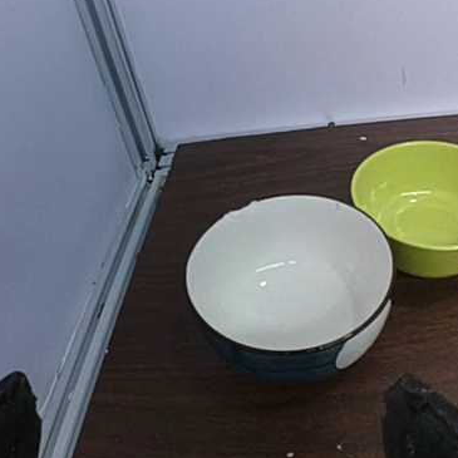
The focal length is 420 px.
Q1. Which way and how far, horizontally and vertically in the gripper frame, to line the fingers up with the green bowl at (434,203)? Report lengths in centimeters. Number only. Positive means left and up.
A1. [-17.1, -4.6]

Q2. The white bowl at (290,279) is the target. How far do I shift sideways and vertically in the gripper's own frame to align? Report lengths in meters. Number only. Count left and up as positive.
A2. [-0.050, -0.072]

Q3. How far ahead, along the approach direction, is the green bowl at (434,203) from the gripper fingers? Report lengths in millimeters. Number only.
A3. 196

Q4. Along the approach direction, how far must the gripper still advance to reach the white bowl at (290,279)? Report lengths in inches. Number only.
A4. 5.7

